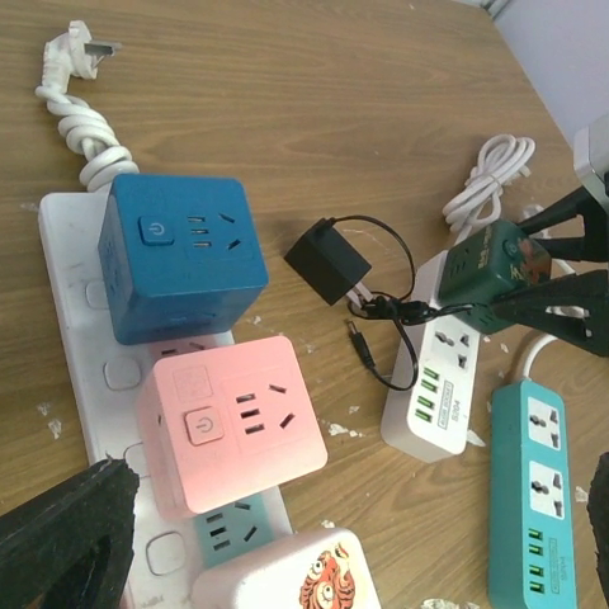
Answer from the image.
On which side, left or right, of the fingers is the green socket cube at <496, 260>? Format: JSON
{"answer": "right"}
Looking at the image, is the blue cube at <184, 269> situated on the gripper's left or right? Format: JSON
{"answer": "left"}
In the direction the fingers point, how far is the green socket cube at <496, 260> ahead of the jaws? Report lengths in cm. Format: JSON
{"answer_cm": 23.1}
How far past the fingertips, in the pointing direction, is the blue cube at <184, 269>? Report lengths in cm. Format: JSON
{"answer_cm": 12.4}
